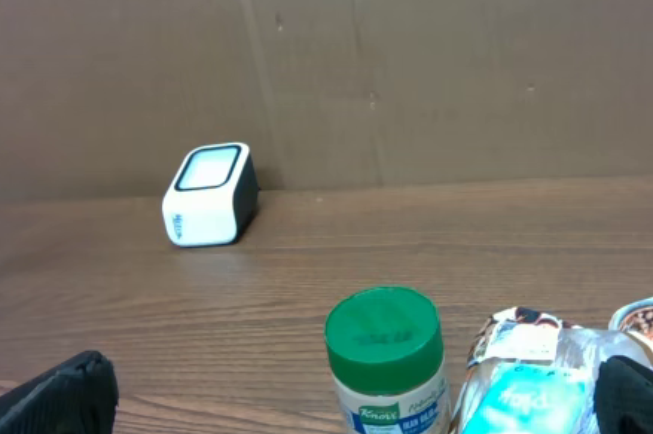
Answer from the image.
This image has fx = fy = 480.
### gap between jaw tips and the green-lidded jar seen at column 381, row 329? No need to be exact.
17 cm

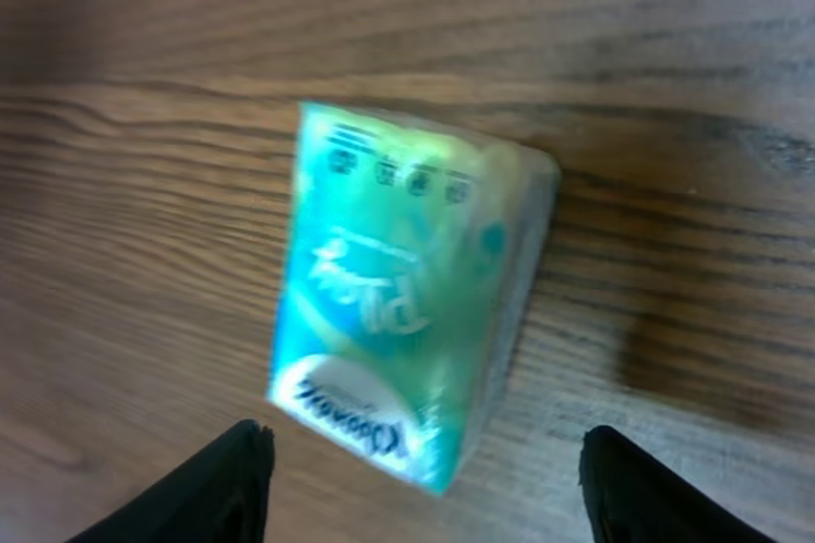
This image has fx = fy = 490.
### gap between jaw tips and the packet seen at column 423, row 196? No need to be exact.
5 cm

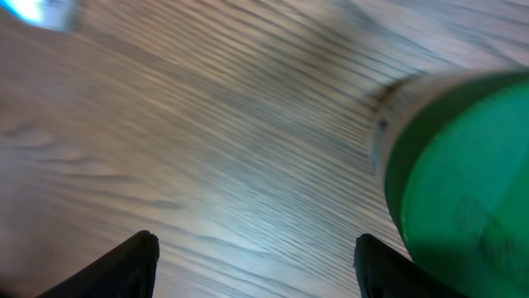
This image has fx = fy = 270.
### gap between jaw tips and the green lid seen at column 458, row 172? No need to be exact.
6 cm

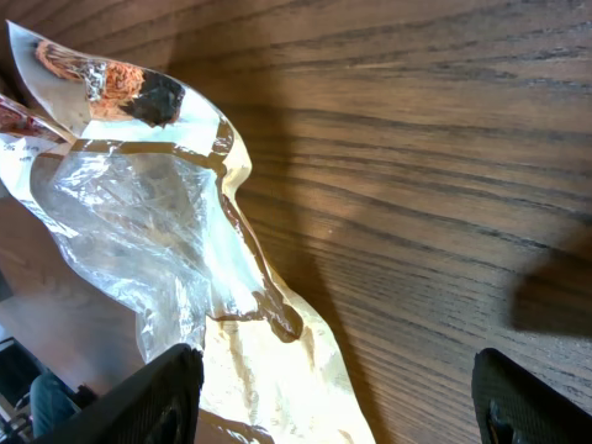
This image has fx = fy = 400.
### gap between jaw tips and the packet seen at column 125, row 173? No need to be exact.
8 cm

